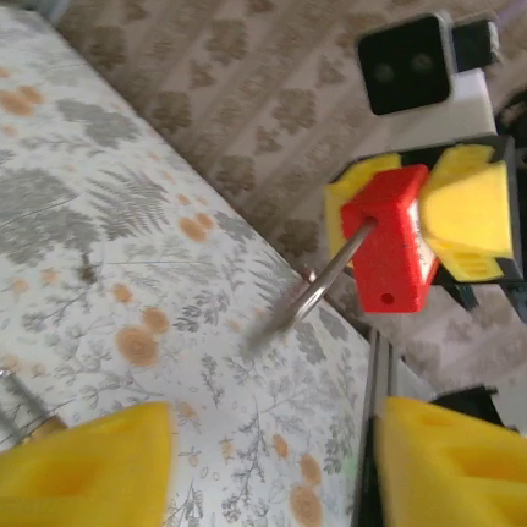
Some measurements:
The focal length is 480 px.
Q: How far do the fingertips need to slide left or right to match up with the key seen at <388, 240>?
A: Roughly 36 mm to the right.
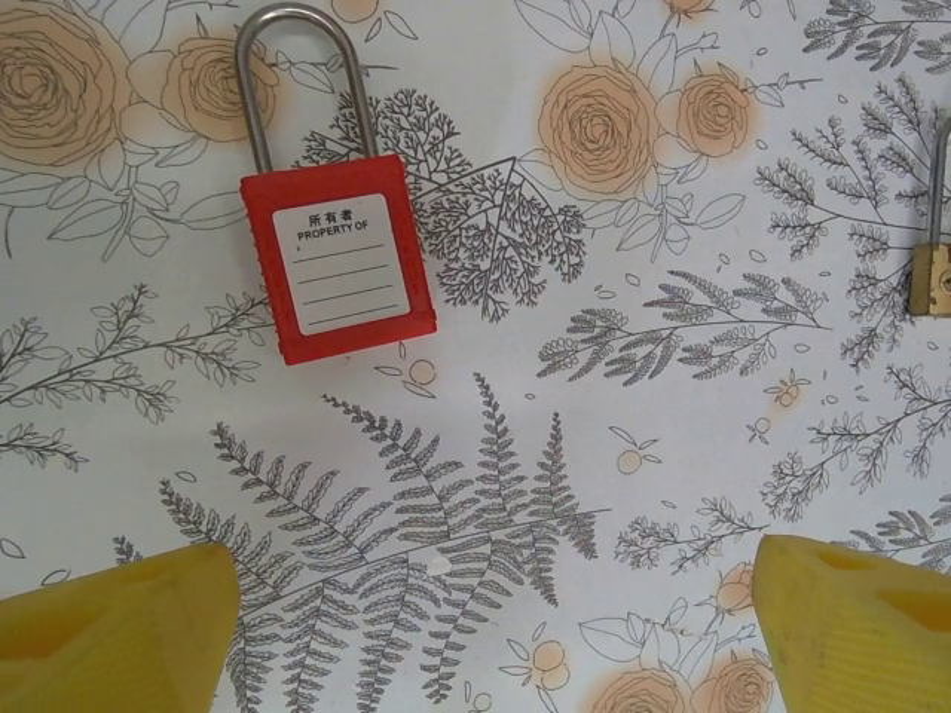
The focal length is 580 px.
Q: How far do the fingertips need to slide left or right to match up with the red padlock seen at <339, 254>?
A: Roughly 36 mm to the left.
